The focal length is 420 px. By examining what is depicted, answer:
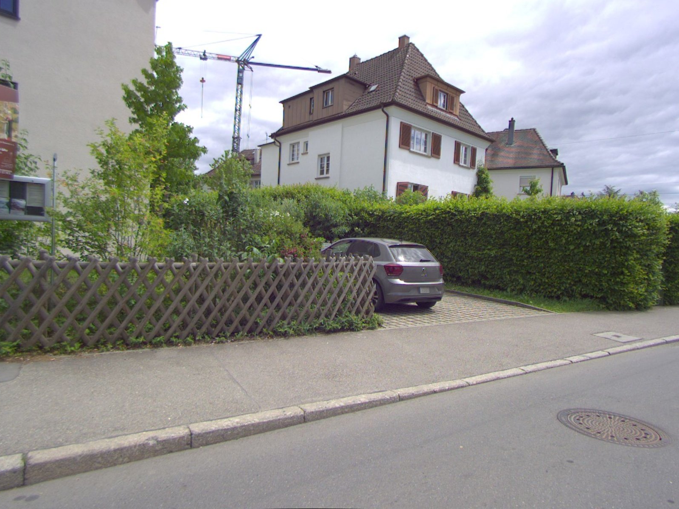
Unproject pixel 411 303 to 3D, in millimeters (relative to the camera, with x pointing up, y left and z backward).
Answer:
(-1034, -1590, -9381)

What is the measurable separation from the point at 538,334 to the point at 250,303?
4896 mm

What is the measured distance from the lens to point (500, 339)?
6.75 metres

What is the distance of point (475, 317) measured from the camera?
327 inches

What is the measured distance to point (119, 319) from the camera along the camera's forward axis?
4813 mm

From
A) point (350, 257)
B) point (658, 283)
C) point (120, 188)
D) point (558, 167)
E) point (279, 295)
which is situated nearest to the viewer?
point (120, 188)

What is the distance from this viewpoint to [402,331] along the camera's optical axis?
6.65 metres

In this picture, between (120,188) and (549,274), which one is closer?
(120,188)

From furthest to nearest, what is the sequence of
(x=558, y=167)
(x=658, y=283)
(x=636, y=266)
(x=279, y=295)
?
(x=558, y=167) > (x=658, y=283) > (x=636, y=266) > (x=279, y=295)

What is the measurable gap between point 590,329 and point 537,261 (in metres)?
3.59

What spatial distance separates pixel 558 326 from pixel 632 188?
5.97 metres

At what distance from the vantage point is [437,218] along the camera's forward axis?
13551 mm

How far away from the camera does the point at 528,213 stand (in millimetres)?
11523

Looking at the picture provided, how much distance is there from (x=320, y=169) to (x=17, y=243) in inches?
840

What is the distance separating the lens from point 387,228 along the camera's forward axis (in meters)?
15.3

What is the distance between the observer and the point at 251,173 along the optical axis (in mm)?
47013

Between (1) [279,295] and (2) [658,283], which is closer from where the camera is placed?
(1) [279,295]

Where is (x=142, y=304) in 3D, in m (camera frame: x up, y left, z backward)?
(-0.71, 2.90, -6.00)

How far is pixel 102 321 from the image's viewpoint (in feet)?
15.3

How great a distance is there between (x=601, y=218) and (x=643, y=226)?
133 centimetres

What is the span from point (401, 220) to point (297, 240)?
7.98 m

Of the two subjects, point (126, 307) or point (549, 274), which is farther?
point (549, 274)

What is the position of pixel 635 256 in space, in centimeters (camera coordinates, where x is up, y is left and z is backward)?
(-5, -754, -1112)
